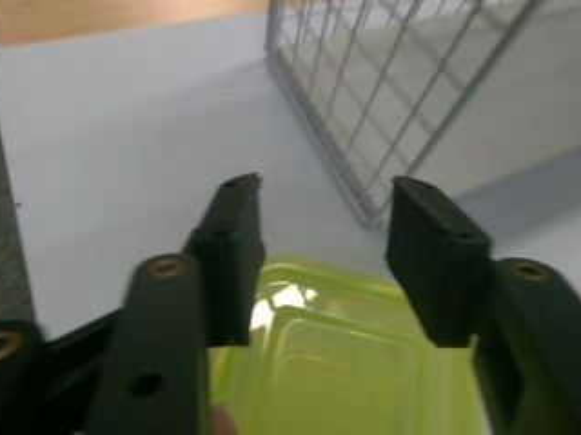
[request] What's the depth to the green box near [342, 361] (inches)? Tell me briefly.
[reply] Its depth is about 8.1 inches.
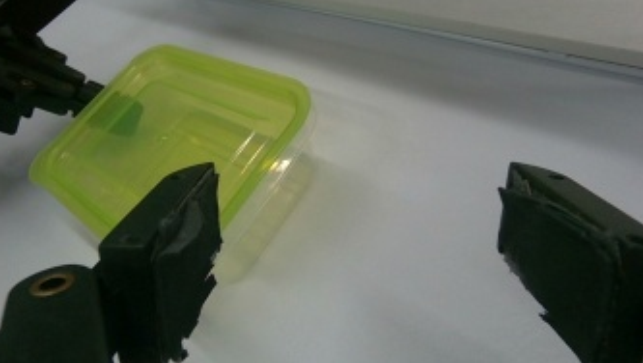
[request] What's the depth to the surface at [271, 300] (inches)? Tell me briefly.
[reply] Its depth is about 8.0 inches.
